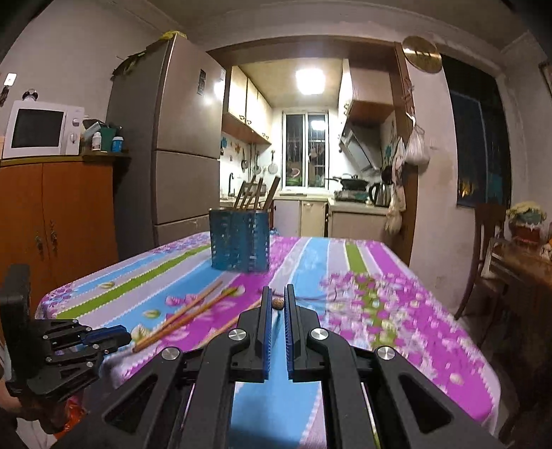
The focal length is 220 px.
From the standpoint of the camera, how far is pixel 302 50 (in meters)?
1.346

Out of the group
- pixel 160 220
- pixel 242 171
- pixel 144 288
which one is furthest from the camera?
pixel 242 171

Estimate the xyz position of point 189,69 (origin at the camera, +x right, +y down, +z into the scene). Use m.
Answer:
(-0.476, -0.868, 0.917)

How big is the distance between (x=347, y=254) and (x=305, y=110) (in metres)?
3.441

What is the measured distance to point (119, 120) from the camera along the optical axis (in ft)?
3.075

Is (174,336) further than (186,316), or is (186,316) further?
(186,316)

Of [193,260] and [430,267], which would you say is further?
[430,267]

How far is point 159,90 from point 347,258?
3.611 feet

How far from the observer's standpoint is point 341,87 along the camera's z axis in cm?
229.4

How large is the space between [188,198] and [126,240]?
1.418ft

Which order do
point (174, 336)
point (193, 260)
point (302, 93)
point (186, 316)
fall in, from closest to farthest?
point (174, 336) < point (186, 316) < point (193, 260) < point (302, 93)

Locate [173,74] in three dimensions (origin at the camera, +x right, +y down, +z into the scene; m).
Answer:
(-0.516, -0.770, 0.825)

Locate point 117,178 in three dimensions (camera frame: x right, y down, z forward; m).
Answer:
(-0.896, -0.272, 0.979)

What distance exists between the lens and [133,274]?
0.431 metres

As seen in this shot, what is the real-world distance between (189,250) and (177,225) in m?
0.439

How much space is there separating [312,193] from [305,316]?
3424 millimetres

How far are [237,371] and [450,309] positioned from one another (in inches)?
77.55

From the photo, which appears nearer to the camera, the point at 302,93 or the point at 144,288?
the point at 144,288

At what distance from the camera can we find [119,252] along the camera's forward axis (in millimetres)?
1048

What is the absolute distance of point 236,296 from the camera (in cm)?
37.2

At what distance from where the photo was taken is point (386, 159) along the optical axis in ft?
6.232

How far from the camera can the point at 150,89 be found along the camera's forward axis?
2.734ft

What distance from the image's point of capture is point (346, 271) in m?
0.486
